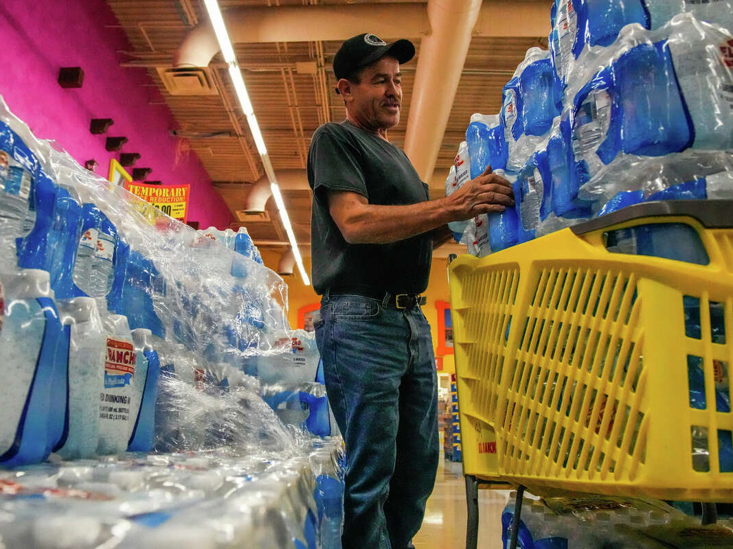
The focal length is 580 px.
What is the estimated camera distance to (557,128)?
48.2 inches

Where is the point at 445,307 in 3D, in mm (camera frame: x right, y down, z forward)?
(2178, 921, 16127)

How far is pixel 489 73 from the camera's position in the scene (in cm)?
788

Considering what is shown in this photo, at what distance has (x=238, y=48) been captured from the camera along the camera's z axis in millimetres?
7276

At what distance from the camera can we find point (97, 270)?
1.48 meters

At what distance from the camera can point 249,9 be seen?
6.19m

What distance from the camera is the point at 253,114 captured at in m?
6.75

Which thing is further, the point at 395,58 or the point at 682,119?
the point at 395,58

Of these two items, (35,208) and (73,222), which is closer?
(35,208)

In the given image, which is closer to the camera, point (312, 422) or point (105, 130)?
point (312, 422)

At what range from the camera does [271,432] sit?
1829mm

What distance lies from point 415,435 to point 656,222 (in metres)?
1.08

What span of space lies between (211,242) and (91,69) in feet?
14.8

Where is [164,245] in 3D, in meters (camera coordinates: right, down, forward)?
(-0.76, -0.11, 2.16)

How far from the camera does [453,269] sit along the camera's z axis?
59.7 inches

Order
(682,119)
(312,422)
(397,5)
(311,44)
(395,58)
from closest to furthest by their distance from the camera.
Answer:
(682,119)
(395,58)
(312,422)
(397,5)
(311,44)

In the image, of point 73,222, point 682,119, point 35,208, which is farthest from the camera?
point 73,222

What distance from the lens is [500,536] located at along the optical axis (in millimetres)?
3313

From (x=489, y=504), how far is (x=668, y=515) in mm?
3367

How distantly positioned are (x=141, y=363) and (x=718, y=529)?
4.44ft

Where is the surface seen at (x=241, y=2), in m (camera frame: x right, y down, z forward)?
(-1.40, -3.04, 6.44)

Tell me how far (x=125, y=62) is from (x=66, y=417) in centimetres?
706

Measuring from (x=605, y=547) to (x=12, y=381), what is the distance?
4.12 feet
